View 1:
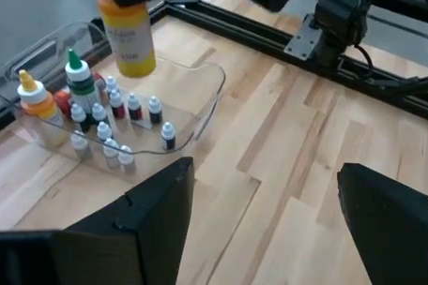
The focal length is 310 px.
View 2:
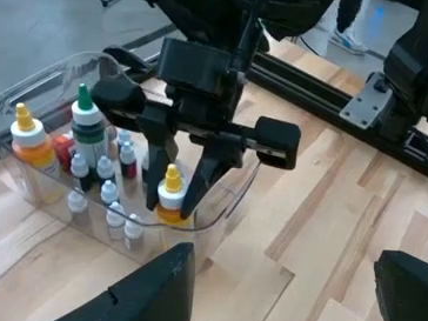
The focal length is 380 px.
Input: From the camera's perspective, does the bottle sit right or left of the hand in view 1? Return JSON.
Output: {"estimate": "left"}
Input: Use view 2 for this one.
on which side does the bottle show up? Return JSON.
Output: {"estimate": "left"}
